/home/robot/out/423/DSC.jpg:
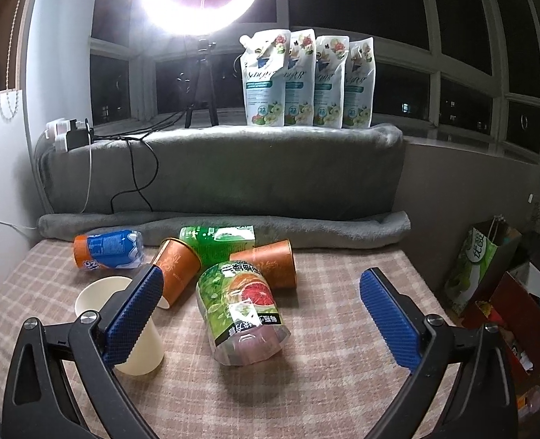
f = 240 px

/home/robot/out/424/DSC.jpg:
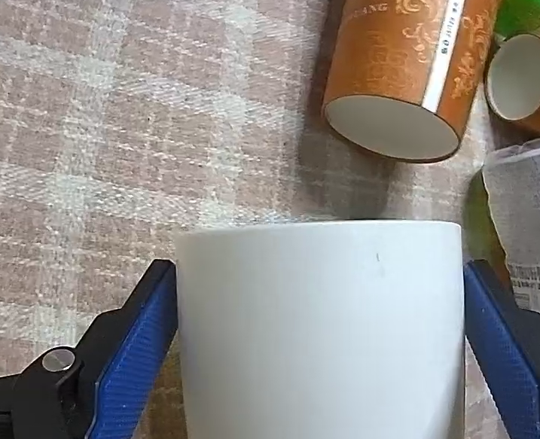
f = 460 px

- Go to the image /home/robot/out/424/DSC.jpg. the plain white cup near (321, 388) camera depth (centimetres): 8
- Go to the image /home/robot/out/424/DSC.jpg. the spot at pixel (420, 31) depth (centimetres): 14
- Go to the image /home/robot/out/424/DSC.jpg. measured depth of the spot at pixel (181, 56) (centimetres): 15
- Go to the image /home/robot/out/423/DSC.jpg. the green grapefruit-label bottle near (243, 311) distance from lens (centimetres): 20
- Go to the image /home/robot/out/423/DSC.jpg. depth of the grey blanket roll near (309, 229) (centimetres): 39
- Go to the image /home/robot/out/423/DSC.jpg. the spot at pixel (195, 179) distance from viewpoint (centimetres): 41
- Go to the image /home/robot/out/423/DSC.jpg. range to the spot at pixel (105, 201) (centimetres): 42
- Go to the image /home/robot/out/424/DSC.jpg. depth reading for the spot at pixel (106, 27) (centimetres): 14
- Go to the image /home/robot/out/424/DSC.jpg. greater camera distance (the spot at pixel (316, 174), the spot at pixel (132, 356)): spot at pixel (316, 174)
